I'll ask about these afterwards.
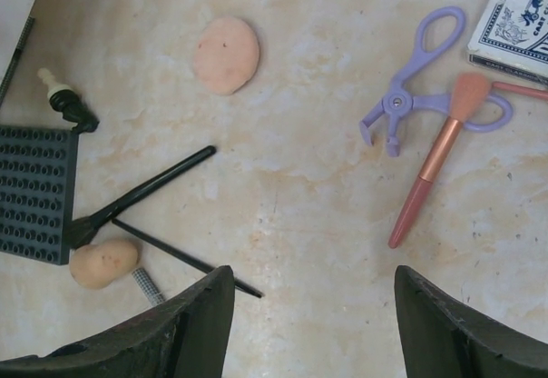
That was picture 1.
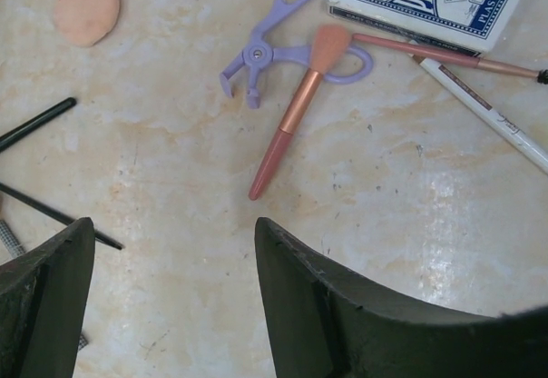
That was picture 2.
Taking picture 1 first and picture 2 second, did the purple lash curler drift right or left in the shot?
left

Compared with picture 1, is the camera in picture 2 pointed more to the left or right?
right

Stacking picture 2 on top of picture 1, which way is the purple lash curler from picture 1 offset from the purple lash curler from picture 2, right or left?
right

